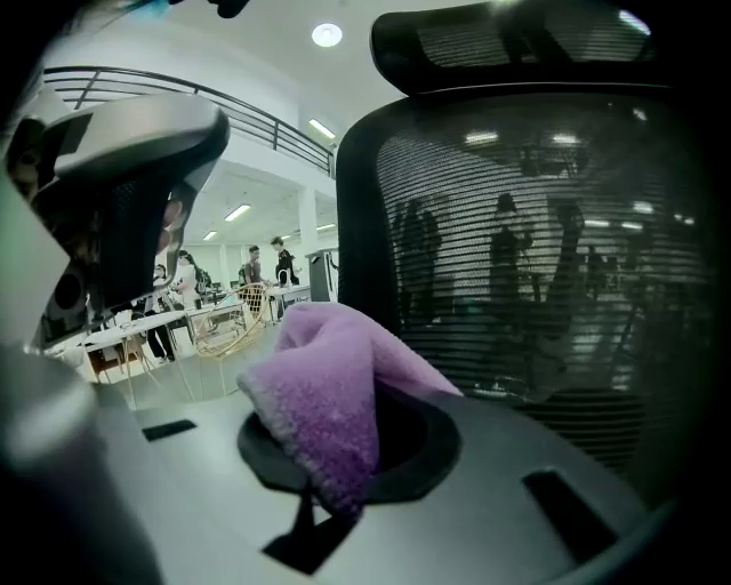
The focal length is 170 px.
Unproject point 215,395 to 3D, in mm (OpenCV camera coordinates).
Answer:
(-994, 719, 868)

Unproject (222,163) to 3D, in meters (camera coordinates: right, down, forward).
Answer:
(-1.746, -1.622, 1.530)

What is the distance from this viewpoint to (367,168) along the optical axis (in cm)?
15.0

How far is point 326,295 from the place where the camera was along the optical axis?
89.03 inches

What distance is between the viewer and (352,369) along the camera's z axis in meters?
0.078

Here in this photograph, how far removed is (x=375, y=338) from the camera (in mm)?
96

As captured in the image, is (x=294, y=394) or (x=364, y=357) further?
(x=364, y=357)

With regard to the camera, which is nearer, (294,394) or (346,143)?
(294,394)

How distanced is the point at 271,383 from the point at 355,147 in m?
0.215

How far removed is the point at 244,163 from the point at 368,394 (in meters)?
2.823

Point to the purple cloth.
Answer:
(331, 394)

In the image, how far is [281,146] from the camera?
7.203 ft

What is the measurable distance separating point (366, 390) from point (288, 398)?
0.036 meters

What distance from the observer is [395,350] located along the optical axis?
93 mm

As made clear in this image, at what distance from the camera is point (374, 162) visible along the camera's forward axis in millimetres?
149

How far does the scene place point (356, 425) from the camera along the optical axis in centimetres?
6.8
